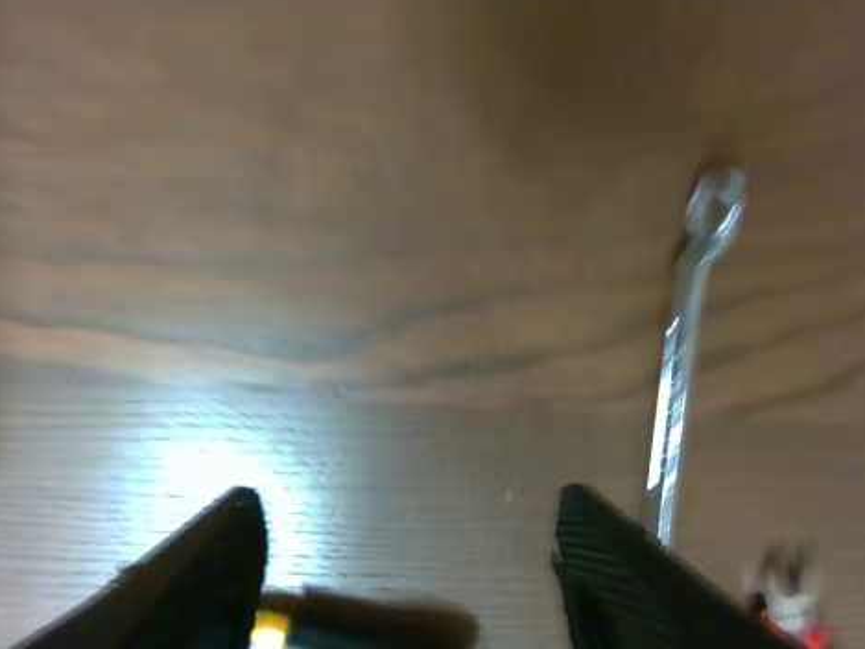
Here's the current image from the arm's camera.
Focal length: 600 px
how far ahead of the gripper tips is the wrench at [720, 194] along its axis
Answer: 5.6 inches.
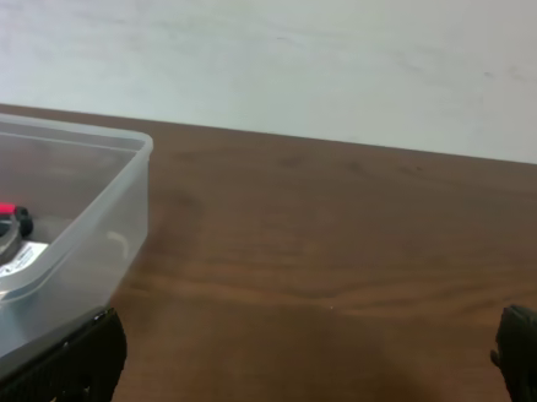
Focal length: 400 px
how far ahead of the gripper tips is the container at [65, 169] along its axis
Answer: 10.1 inches.
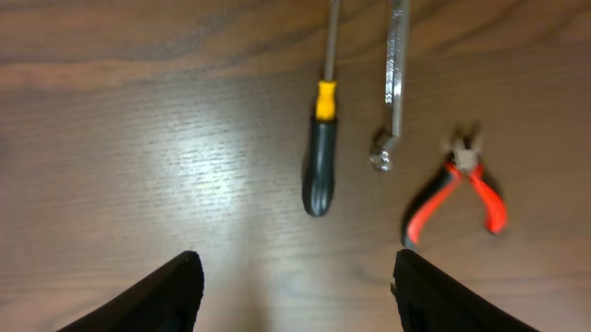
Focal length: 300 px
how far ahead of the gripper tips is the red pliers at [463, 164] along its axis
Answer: 5.0 inches.
